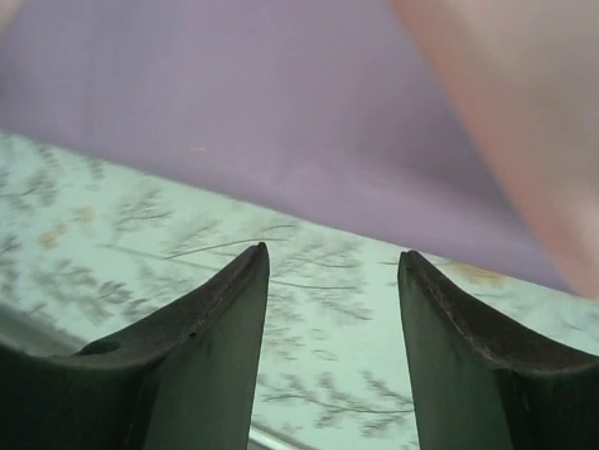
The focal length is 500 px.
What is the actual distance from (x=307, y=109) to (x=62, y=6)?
0.495 feet

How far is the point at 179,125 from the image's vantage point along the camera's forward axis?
24.9cm

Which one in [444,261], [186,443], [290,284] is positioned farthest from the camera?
[290,284]

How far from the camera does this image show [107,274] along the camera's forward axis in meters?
0.306

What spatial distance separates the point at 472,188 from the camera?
193 mm

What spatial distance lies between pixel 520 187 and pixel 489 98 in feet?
0.118

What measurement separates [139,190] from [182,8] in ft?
0.327

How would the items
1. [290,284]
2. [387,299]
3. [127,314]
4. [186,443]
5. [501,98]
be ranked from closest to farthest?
[186,443], [501,98], [387,299], [290,284], [127,314]

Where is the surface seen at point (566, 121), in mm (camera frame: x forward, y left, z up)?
(170, -97, 37)

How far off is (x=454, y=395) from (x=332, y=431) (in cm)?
20.2

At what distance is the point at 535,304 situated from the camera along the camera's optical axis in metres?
0.195

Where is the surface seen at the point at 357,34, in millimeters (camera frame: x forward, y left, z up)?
(196, -23, 77)

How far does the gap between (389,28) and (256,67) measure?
2.49 inches

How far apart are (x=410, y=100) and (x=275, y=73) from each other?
0.204 feet

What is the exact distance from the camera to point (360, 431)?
254mm

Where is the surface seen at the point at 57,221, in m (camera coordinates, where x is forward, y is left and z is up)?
(0.313, 0.147, 0.003)

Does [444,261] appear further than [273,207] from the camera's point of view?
No

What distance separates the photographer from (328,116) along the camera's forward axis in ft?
0.695

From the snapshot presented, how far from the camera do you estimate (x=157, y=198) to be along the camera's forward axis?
27.1 centimetres

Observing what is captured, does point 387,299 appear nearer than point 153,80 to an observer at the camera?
Yes

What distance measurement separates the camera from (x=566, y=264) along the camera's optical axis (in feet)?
0.606

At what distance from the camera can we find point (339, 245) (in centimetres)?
22.8

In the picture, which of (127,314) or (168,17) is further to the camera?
(127,314)
